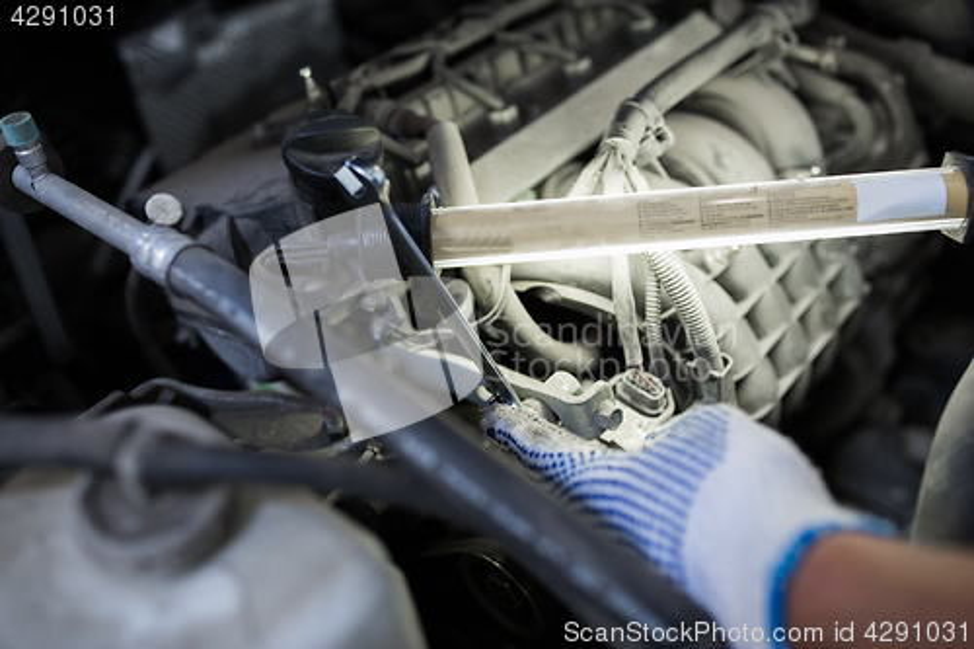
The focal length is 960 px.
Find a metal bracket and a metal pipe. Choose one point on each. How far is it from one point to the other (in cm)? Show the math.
Metal bracket: pixel (573, 402), depth: about 55.6 cm
Metal pipe: pixel (108, 223), depth: about 49.9 cm
Offset across the image: about 26.6 cm
Depth offset = 55.6 - 49.9 = 5.7 cm
Straight-line distance = sqrt(offset across the image^2 + depth offset^2) = sqrt(26.6^2 + 5.7^2) = 27.2 cm
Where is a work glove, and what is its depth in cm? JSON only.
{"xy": [694, 507], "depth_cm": 41.6}
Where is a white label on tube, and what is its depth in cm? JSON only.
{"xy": [900, 197], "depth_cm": 50.8}
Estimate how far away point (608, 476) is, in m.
0.46
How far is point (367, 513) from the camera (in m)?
0.56
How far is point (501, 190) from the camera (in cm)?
64.4
